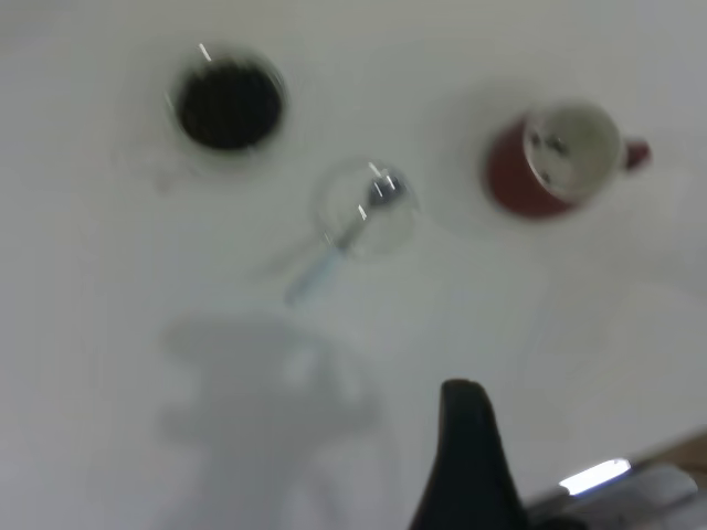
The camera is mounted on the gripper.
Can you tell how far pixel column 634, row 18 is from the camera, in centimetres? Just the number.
62.0
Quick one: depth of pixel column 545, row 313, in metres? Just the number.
0.586
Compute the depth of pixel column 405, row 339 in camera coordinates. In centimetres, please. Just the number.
57.0
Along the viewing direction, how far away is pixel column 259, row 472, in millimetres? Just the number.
547
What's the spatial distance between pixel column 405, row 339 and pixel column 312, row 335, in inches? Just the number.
3.1
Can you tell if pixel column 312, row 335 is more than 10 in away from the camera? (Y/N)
Y.
